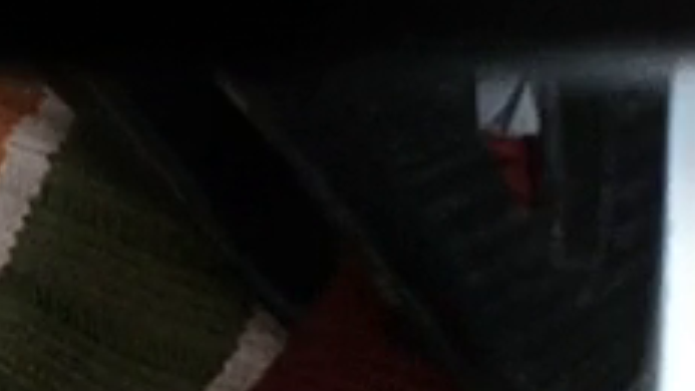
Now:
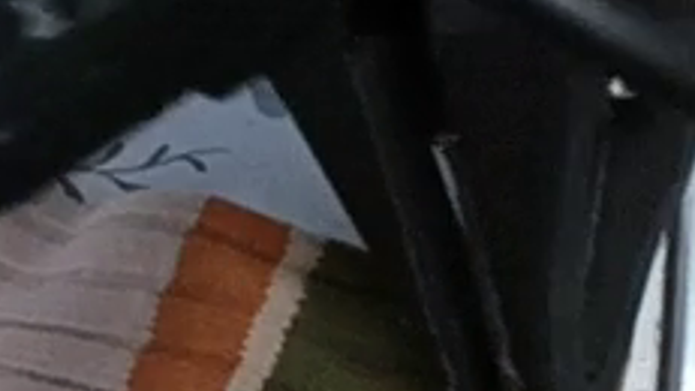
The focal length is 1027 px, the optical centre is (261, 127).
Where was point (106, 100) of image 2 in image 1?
moved
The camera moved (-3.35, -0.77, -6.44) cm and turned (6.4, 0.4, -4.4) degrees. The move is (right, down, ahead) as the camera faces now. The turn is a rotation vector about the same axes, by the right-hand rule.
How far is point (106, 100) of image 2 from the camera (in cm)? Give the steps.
Match in image 1: it moved, so can't triangulate
Estimated depth ≈ 7.9 cm
